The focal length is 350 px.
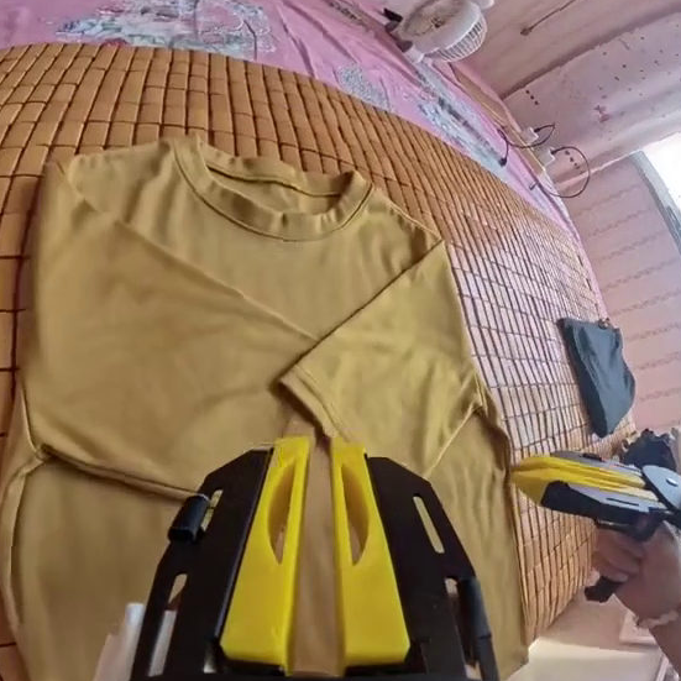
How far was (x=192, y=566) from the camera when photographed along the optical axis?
62mm

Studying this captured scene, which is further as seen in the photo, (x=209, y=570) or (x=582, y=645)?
(x=582, y=645)

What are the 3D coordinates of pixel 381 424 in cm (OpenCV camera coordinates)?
(3.3, 6.5, 26.8)

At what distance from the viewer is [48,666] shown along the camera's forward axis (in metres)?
0.084

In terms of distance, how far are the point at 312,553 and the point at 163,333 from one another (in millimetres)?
173

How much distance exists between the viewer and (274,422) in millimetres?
220

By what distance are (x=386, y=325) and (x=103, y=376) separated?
227mm

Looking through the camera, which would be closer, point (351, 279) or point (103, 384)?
point (103, 384)

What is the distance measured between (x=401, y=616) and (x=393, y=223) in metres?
0.383

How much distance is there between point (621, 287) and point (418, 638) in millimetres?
1688

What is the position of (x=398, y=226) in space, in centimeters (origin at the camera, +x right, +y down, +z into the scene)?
(6.4, -12.9, 38.9)

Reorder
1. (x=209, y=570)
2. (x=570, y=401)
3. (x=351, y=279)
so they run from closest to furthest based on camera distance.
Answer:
1. (x=209, y=570)
2. (x=351, y=279)
3. (x=570, y=401)

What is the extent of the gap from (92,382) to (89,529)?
0.269ft

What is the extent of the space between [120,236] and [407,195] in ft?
1.085

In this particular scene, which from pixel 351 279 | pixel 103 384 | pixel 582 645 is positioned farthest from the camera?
pixel 582 645

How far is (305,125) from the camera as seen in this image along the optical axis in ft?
1.223

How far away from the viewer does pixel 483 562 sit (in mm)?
274

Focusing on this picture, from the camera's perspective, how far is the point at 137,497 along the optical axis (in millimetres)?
156

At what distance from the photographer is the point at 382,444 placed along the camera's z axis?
0.855 ft

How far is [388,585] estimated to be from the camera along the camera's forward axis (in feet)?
0.201

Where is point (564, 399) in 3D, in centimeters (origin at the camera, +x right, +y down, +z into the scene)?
(36.5, 7.6, 50.0)

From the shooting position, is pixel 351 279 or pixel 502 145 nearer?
pixel 351 279

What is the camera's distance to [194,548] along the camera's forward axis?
0.067 meters
